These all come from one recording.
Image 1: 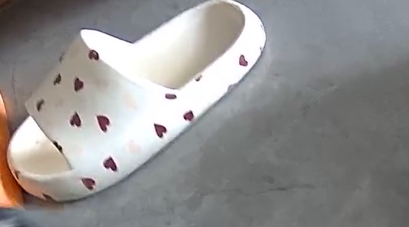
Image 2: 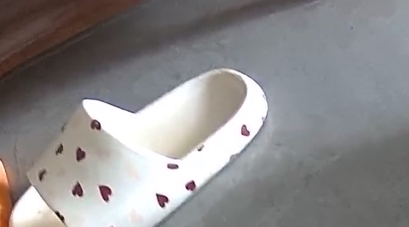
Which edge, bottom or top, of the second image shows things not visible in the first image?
top
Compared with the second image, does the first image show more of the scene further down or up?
down
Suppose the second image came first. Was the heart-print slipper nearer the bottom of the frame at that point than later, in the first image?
yes
